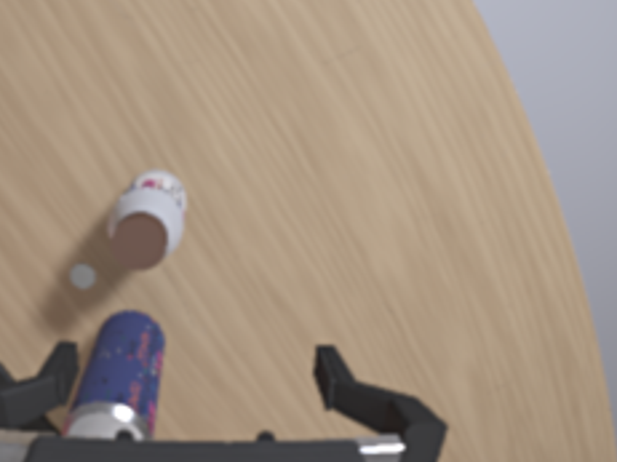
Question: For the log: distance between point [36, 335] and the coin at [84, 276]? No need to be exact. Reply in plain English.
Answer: Point [36, 335] and the coin at [84, 276] sit about 7 centimeters from each other.

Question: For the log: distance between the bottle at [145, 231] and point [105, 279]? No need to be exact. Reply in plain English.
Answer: The bottle at [145, 231] and point [105, 279] sit about 13 centimeters from each other.

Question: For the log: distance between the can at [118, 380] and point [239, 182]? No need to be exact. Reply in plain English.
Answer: The can at [118, 380] and point [239, 182] sit about 16 centimeters from each other.

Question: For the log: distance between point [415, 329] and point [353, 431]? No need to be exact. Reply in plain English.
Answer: Point [415, 329] and point [353, 431] sit about 11 centimeters from each other.

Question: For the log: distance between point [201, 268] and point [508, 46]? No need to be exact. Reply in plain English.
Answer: Point [201, 268] and point [508, 46] sit about 120 centimeters from each other.

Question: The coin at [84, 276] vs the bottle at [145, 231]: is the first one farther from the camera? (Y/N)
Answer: Y

